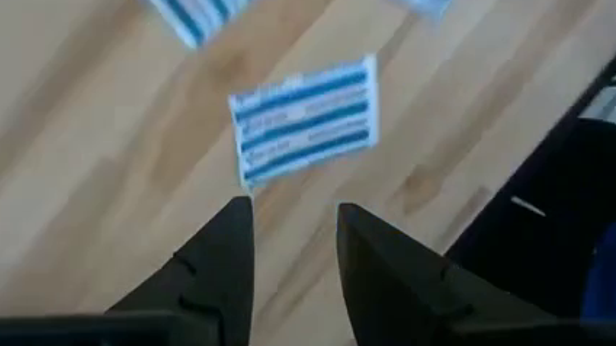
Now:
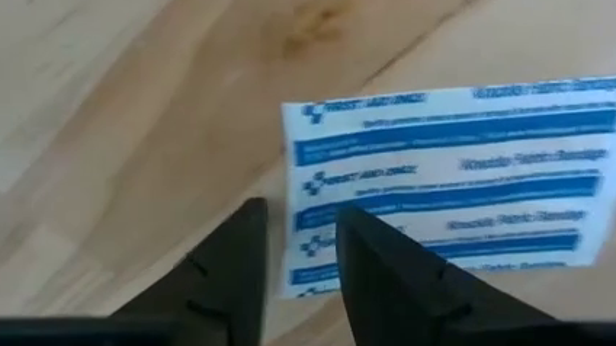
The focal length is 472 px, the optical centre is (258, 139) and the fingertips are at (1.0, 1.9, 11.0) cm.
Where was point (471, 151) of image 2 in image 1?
[309, 101]
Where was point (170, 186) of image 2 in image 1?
[186, 144]
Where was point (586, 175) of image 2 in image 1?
[361, 101]
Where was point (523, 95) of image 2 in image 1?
[324, 73]
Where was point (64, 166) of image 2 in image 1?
[136, 155]
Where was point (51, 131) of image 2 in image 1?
[128, 139]
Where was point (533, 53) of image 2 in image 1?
[326, 53]
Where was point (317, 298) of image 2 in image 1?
[259, 184]
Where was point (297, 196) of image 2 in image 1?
[240, 137]
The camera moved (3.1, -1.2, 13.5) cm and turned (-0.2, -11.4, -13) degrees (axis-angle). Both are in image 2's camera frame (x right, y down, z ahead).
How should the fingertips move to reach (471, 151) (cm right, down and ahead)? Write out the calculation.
Same point in image 1: (309, 101)
Lens distortion: small
Without the rotation = (309, 101) rotated by (0.2, 11.4, 13) degrees = (415, 122)
Disparity in x = 415 − 471 = -56 px
Pixels from centre = 415 − 258 = 157 px
Depth = (focal length × move right − pixels from centre × move ahead) / disparity = (472 × 3.1 − 157 × 13.5) / (-56) = (1463.2 − 2119.5) / (-56) = -656.3 / (-56) = 11.7 cm
Right of the camera = (x − centre x) × depth / focal length = (471 − 258) × 11.7 / 472 = 5.3 cm
Down from the camera = (y − centre y) × depth / focal length = (151 − 139) × 11.7 / 472 = 0.3 cm
From the fingertips = (right, down, depth) − fingertips = (5.3, 0.3, 11.7) − (1.0, 1.9, 11.0) = (4.3, -1.6, 0.7) cm
Between the fingers? maybe
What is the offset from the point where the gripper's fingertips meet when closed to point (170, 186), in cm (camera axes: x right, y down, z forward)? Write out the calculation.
Same point in image 1: (186, 144)
Lens distortion: small
Without the rotation = (186, 144) rotated by (0.2, 11.4, 13) degrees = (281, 137)
Disparity in x = 281 − 170 = 111 px
Pixels from centre = 281 − 258 = 23 px
Depth = (focal length × move right − pixels from centre × move ahead) / disparity = (472 × 3.1 − 23 × 13.5) / 111 = (1463.2 − 310.5) / 111 = 1152.7 / 111 = 10.4 cm
Right of the camera = (x − centre x) × depth / focal length = (170 − 258) × 10.4 / 472 = -1.9 cm
Down from the camera = (y − centre y) × depth / focal length = (186 − 139) × 10.4 / 472 = 1.0 cm
From the fingertips = (right, down, depth) − fingertips = (-1.9, 1.0, 10.4) − (1.0, 1.9, 11.0) = (-2.9, -0.9, -0.6) cm
Between the fingers? maybe
